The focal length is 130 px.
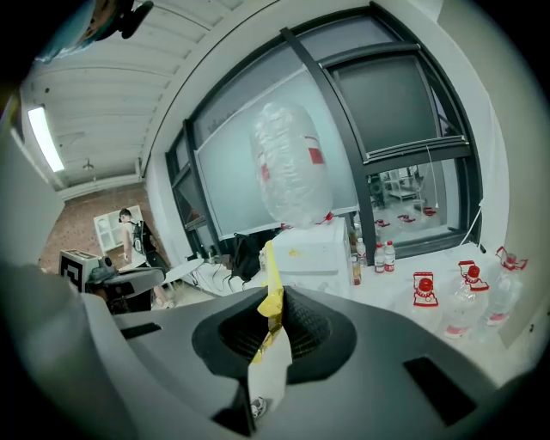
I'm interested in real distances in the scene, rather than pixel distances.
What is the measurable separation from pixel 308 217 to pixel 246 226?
117.8cm

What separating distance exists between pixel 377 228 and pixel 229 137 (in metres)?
1.875

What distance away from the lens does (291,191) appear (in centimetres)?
40.4

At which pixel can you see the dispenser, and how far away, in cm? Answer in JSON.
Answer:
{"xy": [313, 248], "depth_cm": 41.4}

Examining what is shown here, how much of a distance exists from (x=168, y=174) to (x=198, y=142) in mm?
1128

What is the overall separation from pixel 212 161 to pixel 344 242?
174.3cm

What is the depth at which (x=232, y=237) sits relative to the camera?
1.712m

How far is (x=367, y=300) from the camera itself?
600 mm

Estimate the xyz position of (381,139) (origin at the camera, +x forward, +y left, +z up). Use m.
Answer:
(0.655, -0.724, 0.558)

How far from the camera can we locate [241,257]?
1.328 metres

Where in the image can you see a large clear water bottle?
[292, 167]

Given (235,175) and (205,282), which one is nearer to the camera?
(235,175)

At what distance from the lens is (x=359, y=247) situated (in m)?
0.856

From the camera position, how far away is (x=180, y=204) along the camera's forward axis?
213.9cm

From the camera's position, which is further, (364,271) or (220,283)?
(220,283)

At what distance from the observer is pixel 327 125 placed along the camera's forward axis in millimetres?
825

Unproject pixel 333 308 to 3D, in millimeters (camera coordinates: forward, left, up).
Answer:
(62, -32, -49)

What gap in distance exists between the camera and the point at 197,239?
225.2 cm

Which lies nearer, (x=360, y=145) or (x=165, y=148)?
(x=360, y=145)
